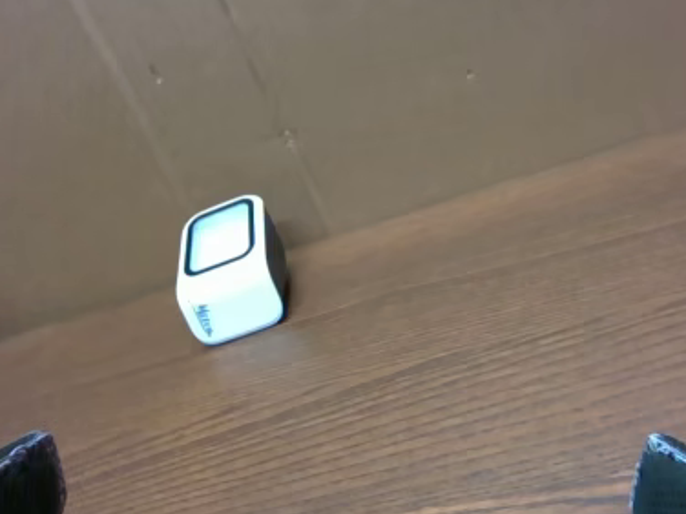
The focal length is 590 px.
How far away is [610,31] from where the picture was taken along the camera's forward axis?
526 mm

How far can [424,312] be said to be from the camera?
46.4cm

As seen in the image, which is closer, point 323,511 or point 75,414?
point 323,511

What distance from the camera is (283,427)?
16.04 inches

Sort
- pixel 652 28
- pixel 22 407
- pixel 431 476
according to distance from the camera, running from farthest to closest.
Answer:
pixel 22 407, pixel 652 28, pixel 431 476

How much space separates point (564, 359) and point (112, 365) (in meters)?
0.44

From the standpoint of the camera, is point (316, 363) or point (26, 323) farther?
point (26, 323)

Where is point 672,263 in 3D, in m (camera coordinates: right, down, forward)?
(0.223, 0.004, 0.399)

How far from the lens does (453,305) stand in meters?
0.46

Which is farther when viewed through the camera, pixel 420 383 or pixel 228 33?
pixel 228 33

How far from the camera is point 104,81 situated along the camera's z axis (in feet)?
1.99

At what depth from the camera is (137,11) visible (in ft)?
1.87

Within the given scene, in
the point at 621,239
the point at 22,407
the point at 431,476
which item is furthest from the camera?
the point at 22,407

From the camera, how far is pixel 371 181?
623 mm

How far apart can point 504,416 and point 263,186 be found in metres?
0.39

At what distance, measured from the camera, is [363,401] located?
0.40m

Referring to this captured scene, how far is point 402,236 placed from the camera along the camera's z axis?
0.60 metres

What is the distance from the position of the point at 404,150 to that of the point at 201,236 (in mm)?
220

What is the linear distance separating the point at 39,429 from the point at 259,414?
247 mm

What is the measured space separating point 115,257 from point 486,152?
0.45 meters

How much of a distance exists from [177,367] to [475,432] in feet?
1.00

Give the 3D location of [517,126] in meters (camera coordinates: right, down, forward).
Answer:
(0.171, -0.128, 0.577)

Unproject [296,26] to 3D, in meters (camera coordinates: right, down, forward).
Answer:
(-0.044, -0.219, 0.558)
